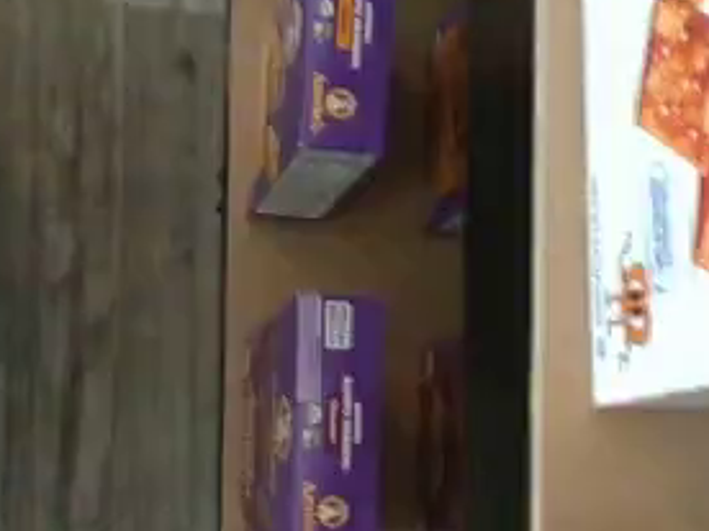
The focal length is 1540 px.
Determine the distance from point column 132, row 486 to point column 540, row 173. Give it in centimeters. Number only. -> 72.6
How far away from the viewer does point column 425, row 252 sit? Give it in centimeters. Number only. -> 103.2
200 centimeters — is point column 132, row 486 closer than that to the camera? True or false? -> True
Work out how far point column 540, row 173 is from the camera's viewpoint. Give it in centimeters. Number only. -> 36.6
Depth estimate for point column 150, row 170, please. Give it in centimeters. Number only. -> 108.3
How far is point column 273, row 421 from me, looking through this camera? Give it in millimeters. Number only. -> 870
